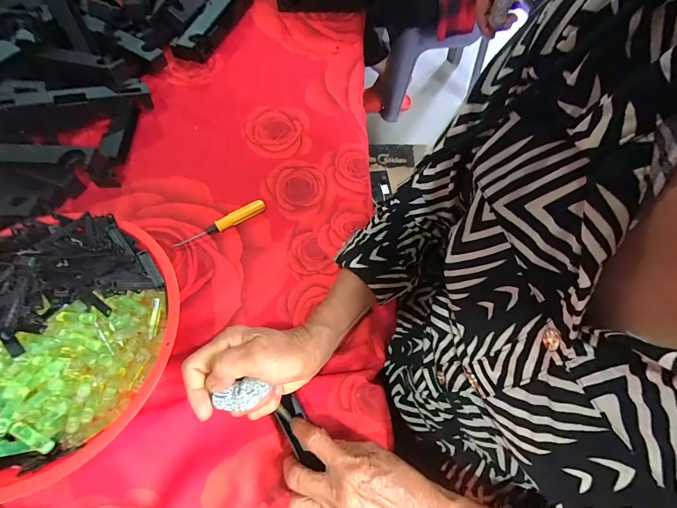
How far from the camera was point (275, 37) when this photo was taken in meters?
0.612

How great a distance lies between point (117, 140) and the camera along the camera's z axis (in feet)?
1.542

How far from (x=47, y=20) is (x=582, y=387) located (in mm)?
834

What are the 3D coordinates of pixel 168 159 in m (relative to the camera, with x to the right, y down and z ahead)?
(-0.247, -0.137, 0.491)

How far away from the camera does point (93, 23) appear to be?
0.536 metres

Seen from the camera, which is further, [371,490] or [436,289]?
[436,289]

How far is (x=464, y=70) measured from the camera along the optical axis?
4.052 ft

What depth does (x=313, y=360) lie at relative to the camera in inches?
11.62

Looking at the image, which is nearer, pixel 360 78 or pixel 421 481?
pixel 421 481

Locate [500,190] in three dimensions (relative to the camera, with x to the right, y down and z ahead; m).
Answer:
(0.111, -0.044, 0.232)

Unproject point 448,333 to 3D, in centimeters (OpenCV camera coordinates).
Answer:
(10.8, 7.7, 33.1)

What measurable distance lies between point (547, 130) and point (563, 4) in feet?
0.219

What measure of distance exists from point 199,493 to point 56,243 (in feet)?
0.889

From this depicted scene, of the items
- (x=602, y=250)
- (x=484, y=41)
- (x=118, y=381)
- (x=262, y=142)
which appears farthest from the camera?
(x=484, y=41)

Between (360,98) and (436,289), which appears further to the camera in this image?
(360,98)

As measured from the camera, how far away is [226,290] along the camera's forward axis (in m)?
0.394

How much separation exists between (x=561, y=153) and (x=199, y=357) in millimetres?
296

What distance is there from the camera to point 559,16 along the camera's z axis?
19.1cm

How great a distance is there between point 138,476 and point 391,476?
0.772ft

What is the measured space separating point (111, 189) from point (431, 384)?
1.590ft

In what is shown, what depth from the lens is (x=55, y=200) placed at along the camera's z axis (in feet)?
1.455

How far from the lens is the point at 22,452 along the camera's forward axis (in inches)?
10.98

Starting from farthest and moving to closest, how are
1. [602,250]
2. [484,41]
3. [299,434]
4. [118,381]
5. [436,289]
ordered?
1. [484,41]
2. [436,289]
3. [118,381]
4. [299,434]
5. [602,250]
